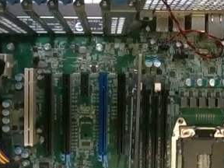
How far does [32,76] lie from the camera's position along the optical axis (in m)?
0.334

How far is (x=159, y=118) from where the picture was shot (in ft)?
1.141

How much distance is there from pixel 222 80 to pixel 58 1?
0.676 ft

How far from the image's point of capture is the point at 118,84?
0.343m

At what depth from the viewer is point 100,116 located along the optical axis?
0.341 metres

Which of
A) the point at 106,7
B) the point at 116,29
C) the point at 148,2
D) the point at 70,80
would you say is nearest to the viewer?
the point at 106,7

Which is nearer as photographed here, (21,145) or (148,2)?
(148,2)

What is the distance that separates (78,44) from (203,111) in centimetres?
16.3

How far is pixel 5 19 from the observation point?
0.884 feet

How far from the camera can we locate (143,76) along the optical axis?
350 millimetres

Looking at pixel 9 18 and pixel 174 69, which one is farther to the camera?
pixel 174 69

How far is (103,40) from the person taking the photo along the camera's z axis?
35.1 cm

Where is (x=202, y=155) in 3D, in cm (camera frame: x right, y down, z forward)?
(10.4, 8.3, 34.9)

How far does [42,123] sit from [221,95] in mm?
208

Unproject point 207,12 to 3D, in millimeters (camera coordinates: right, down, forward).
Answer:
(99, -74, 321)

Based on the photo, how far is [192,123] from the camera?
0.350 meters

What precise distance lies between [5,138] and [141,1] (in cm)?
21.2

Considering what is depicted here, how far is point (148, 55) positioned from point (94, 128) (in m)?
0.104

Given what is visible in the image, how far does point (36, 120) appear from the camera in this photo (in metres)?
0.346

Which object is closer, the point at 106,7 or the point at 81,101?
the point at 106,7

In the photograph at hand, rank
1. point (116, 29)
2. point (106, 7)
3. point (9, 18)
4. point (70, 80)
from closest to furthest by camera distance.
point (106, 7)
point (9, 18)
point (116, 29)
point (70, 80)

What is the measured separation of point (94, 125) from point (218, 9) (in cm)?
18.1

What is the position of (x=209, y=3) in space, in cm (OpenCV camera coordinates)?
(9.1, -7.5, 29.0)
